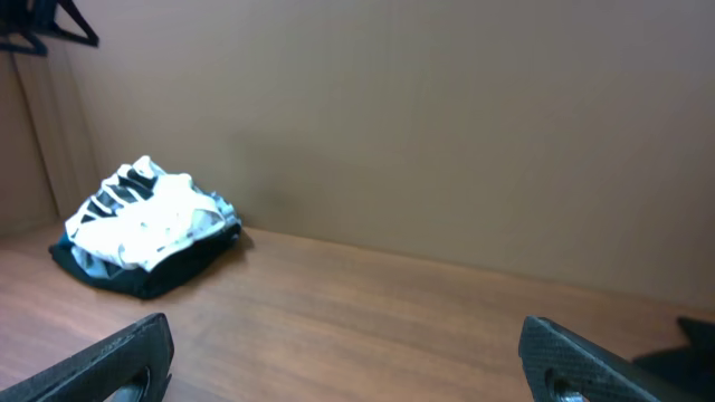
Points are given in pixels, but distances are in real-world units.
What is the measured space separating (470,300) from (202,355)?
381 mm

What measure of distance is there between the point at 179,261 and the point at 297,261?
19.8cm

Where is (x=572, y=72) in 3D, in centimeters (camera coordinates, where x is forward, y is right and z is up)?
(48.3, 29.4, 17.3)

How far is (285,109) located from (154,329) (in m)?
0.63

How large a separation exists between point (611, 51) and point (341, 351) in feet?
1.68

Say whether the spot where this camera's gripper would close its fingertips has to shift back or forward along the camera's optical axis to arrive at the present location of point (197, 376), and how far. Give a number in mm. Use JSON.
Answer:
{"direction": "forward", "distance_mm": 317}

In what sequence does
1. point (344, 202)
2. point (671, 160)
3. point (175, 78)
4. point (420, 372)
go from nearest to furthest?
point (420, 372) → point (671, 160) → point (344, 202) → point (175, 78)

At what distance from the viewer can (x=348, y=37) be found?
0.58 m

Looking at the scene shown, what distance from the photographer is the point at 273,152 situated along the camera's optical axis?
72.3 centimetres

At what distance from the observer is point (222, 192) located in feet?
2.67

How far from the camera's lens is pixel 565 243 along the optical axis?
0.56 m

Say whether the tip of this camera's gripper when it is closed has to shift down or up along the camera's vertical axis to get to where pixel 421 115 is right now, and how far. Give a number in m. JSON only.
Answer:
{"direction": "up", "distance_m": 0.171}

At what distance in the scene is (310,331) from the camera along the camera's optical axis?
1.591 feet

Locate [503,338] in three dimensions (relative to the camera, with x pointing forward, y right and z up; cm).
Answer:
(46.9, 19.4, -18.1)

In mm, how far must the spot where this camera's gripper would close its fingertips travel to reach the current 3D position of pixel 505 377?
394

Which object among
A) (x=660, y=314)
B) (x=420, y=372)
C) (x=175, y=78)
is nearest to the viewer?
(x=420, y=372)

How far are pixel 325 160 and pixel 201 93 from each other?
304 mm

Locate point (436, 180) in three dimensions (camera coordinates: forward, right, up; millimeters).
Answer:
(611, 139, 33)

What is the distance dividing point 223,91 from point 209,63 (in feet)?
0.19

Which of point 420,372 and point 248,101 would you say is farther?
point 248,101

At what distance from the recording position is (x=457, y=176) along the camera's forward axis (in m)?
0.60

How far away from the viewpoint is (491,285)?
58.8 centimetres

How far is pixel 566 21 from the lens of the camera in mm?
463

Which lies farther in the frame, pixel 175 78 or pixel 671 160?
pixel 175 78

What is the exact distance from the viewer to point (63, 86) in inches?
34.12

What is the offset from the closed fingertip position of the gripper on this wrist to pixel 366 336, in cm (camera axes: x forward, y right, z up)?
(38.0, 1.7, -14.4)

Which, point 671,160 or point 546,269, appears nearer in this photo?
point 671,160
